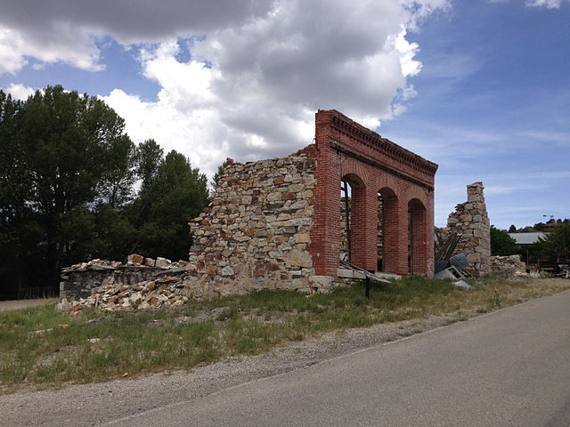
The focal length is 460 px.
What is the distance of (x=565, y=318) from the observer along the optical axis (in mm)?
10422

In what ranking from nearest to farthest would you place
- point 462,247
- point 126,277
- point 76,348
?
point 76,348
point 126,277
point 462,247

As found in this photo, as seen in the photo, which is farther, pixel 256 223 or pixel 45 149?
pixel 45 149

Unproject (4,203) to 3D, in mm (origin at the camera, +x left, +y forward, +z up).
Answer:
(17037, 27984, 621)

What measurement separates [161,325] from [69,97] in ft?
83.2

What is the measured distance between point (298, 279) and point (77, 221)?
61.0ft

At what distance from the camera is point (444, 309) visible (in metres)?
11.8

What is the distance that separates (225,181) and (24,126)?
1940cm

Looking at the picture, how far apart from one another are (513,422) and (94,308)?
522 inches

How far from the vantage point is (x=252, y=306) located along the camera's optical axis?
38.4ft

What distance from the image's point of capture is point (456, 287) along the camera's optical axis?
1623cm

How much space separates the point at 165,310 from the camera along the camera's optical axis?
41.8 feet

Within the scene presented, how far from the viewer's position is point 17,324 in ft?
40.2

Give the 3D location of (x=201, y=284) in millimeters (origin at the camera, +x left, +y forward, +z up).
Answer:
(2763, 15312, -2349)

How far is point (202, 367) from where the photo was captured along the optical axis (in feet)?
21.5

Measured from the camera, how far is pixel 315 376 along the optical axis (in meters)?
5.82

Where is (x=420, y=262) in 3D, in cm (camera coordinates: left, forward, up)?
(-560, 1902, -204)

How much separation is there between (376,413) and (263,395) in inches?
51.1

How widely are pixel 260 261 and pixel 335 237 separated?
2449mm

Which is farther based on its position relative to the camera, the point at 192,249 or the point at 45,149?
the point at 45,149

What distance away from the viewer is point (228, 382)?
5707 mm

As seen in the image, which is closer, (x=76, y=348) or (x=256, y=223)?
(x=76, y=348)

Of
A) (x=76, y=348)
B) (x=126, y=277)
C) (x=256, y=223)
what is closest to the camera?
(x=76, y=348)
